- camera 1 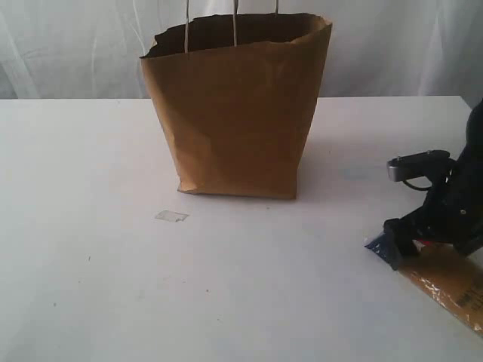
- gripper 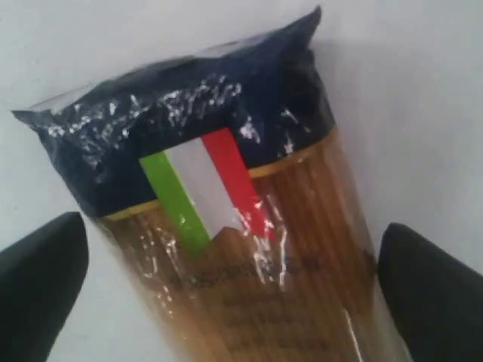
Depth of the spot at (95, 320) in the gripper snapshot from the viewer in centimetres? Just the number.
17.3
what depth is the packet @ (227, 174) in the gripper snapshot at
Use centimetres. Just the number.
12.1
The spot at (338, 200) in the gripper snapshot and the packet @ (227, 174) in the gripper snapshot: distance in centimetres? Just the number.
3.9
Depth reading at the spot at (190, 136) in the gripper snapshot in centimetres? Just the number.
12.0
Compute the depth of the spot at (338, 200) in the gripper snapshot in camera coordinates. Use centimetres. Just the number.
12.7
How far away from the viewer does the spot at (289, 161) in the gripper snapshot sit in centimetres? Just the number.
11.9
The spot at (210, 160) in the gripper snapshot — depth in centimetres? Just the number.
12.1
